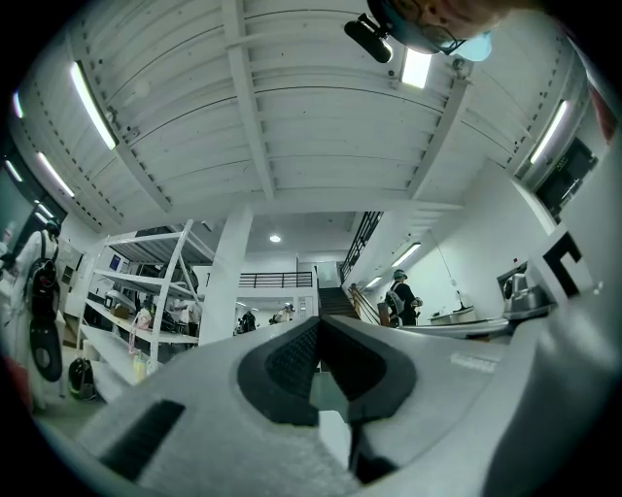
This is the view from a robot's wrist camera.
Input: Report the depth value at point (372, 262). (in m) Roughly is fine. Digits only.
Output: 4.2
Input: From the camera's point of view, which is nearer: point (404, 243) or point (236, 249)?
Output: point (236, 249)
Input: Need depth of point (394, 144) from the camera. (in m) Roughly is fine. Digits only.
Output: 1.4
